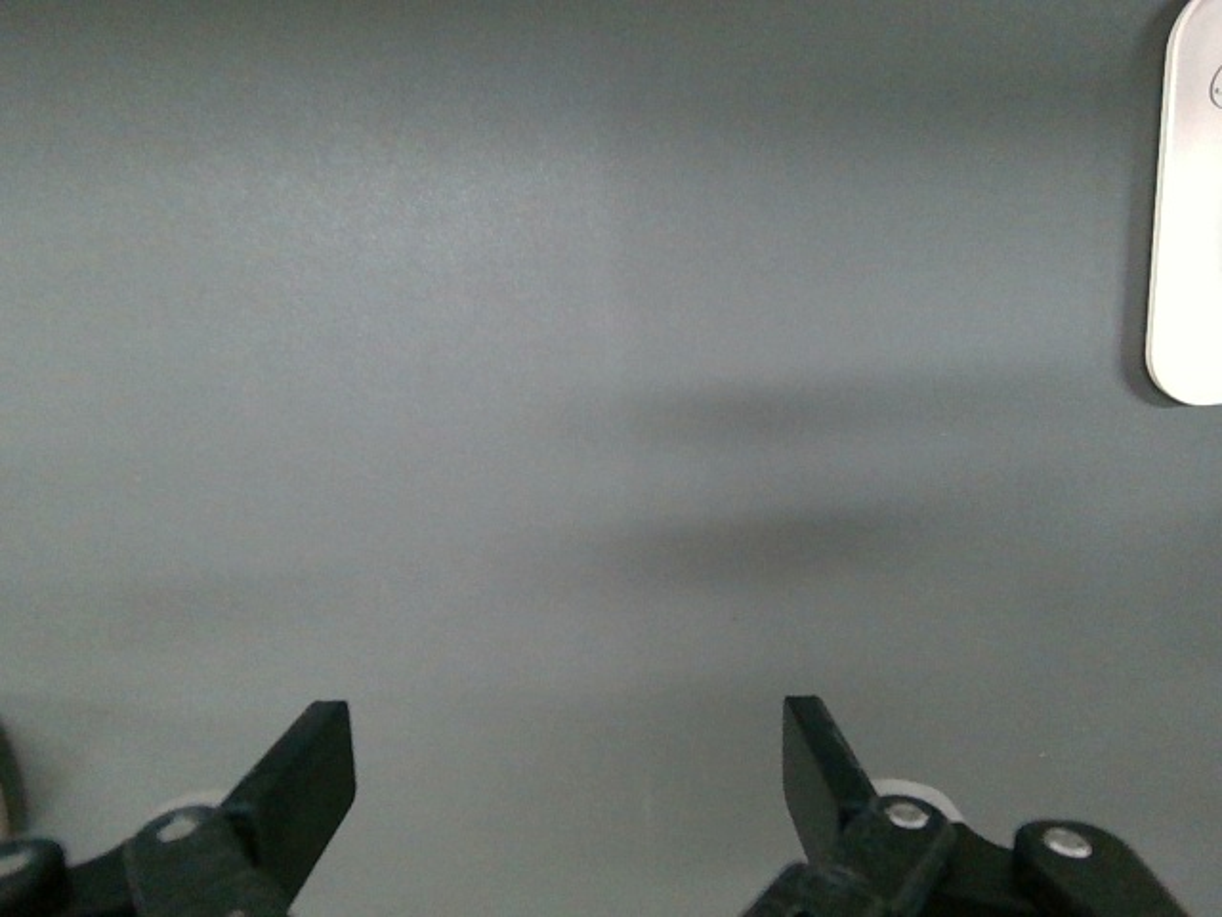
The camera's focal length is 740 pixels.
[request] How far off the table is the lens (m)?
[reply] It's 0.420 m up.
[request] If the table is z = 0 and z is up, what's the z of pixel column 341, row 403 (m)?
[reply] Its height is 0.000 m.
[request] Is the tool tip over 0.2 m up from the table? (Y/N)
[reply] Y
